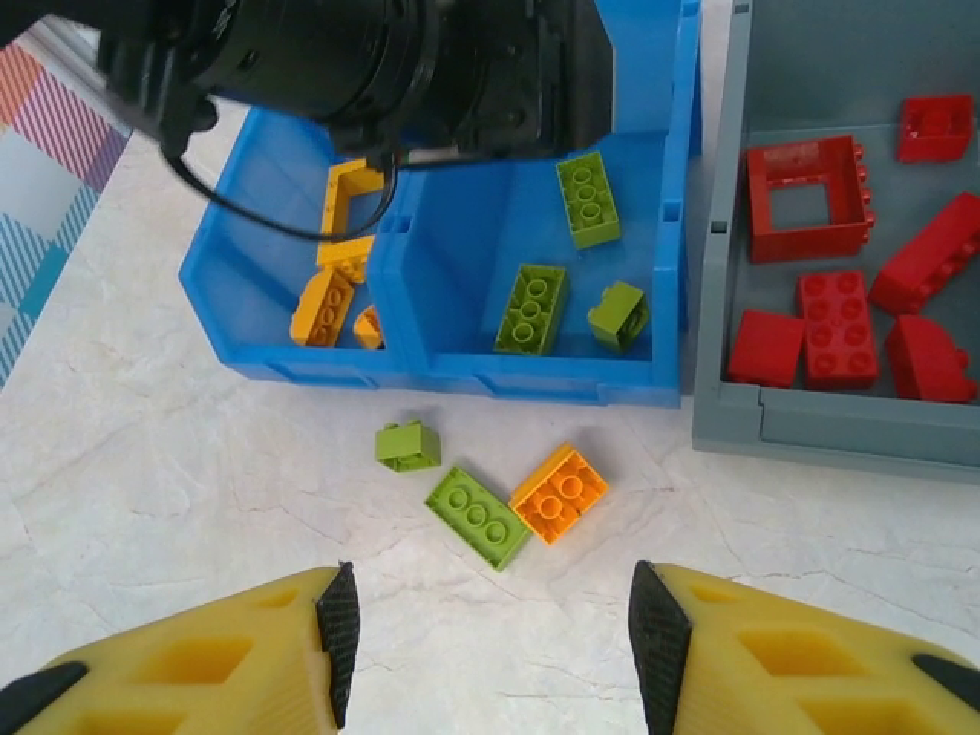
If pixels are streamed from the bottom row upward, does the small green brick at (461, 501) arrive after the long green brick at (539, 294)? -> no
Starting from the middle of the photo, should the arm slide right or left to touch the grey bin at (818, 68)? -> right
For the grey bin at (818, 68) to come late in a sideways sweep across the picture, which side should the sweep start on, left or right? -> left
